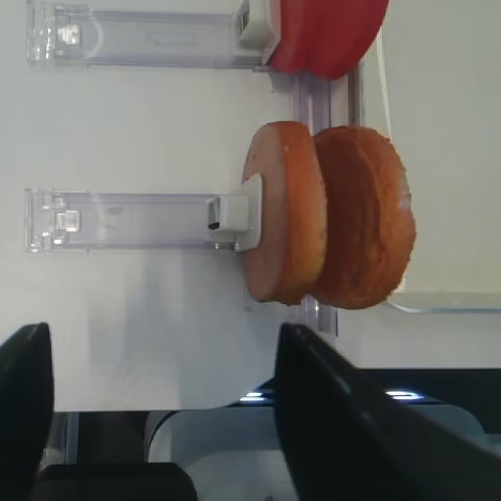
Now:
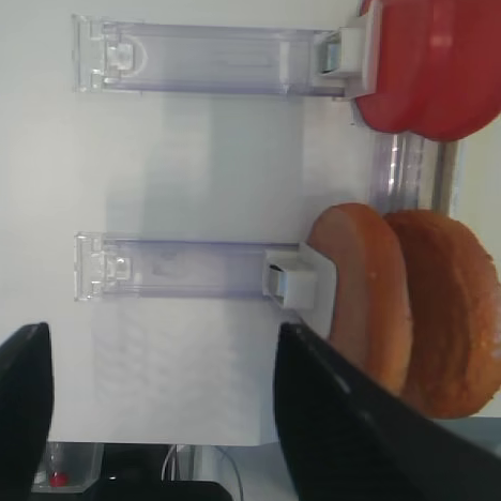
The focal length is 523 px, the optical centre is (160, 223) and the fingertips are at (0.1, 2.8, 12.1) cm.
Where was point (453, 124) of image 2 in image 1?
[343, 50]
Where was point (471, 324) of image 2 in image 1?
[377, 186]
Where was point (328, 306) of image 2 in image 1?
[258, 214]
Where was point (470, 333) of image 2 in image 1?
[377, 194]
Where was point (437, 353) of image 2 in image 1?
[357, 233]
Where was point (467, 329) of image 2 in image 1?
[374, 192]
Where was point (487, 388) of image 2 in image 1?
[401, 243]
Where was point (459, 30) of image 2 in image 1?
out of view
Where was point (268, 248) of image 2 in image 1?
[208, 197]
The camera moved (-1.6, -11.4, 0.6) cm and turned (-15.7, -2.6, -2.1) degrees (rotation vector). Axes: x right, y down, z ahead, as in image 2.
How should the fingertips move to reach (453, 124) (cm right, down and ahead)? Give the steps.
Same point in image 1: (343, 50)
Lens distortion: small
Corrected for the turn = (343, 50) rotated by (15.7, 2.6, 2.1) degrees = (409, -126)
Shift in y = -126 - 124 = -250 px
Pixels from centre = -126 - 223 = -349 px
Depth = (focal length · move down - pixels from centre · move ahead) / shift = (523 · (-11.4) - (-349) · 0.6) / (-250) = (-5962.2 - (-209.4)) / (-250) = -5752.8 / (-250) = 23.0 cm
Right of the camera ≈ 12.7 cm
Down from the camera ≈ -4.3 cm
Offset = (right, down, depth) - fingertips = (12.7, -4.3, 23.0) - (0.1, 2.8, 12.1) = (12.6, -7.1, 10.9) cm
If I closed now, would that point be between the fingertips? no
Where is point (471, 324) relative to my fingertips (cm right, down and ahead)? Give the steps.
Same point in image 1: (377, 186)
Lens distortion: small
Corrected for the turn = (377, 186) rotated by (15.7, 2.6, 2.1) degrees = (423, 42)
Shift in y = 42 - 324 = -282 px
Pixels from centre = 42 - 223 = -181 px
Depth = (focal length · move down - pixels from centre · move ahead) / shift = (523 · (-11.4) - (-181) · 0.6) / (-282) = (-5962.2 - (-108.6)) / (-282) = -5853.6 / (-282) = 20.8 cm
Right of the camera = (x - centre x) · depth / focal length = (471 - 160) · 20.8 / 523 = 12.4 cm
Down from the camera = (y - centre y) · depth / focal length = (324 - 223) · 20.8 / 523 = 4.0 cm
Offset = (right, down, depth) - fingertips = (12.4, 4.0, 20.8) - (0.1, 2.8, 12.1) = (12.3, 1.2, 8.7) cm
If I closed now, would that point be between the fingertips? no
